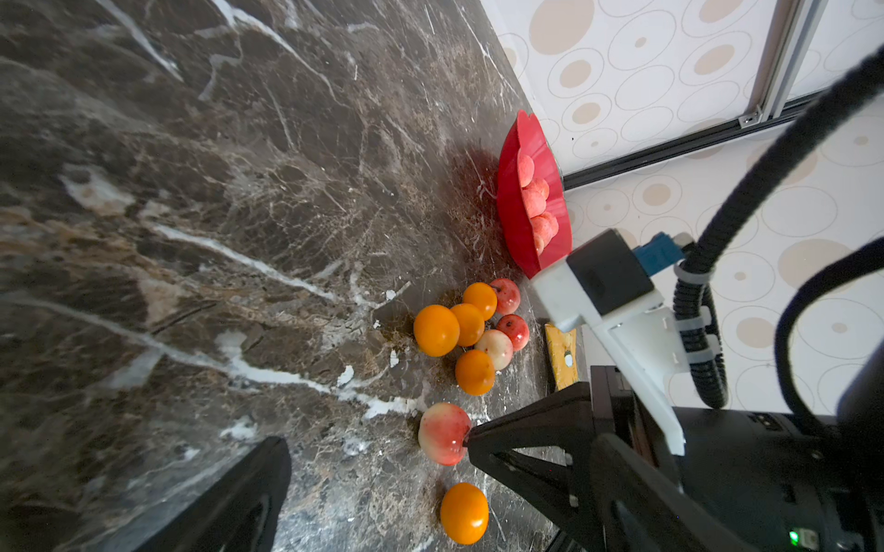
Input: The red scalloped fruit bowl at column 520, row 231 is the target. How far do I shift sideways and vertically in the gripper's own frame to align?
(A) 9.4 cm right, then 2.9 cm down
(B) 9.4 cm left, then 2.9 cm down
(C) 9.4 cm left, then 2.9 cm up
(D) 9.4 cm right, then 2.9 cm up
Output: A
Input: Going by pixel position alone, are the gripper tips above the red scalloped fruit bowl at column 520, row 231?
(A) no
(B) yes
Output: A
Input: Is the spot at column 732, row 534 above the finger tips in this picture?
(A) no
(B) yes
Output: A
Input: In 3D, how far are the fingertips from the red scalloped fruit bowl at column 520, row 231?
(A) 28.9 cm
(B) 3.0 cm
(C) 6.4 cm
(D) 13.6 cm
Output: A
